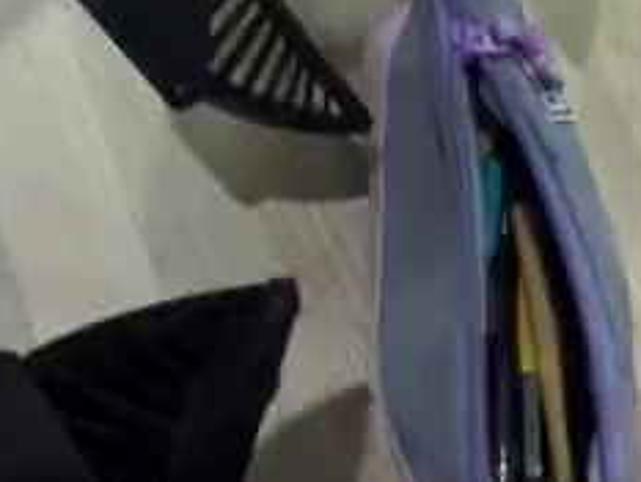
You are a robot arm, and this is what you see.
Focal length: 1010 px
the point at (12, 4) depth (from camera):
43 cm.
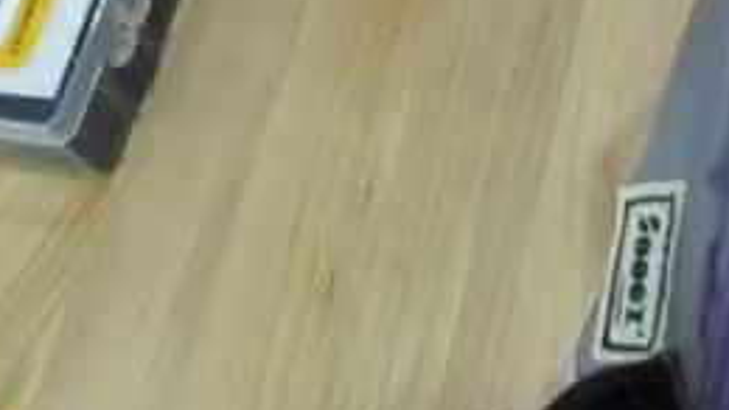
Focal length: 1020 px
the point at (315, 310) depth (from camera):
30 cm.
